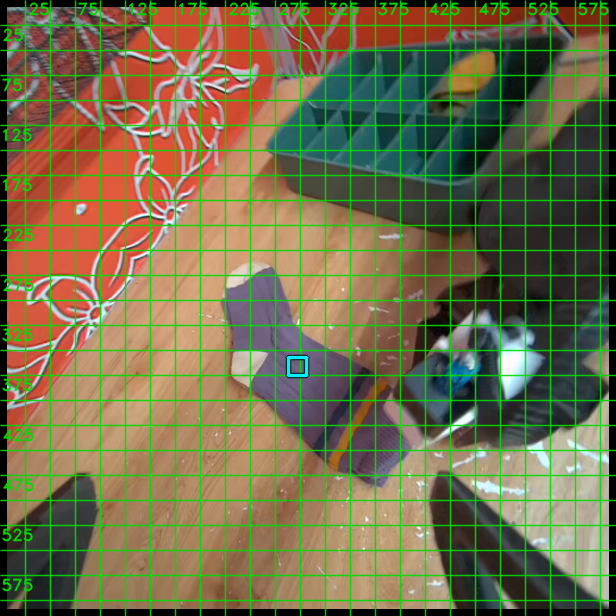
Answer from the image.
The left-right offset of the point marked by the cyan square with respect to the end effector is 4.7 centimetres right.
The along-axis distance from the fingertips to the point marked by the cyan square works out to 25.1 centimetres.
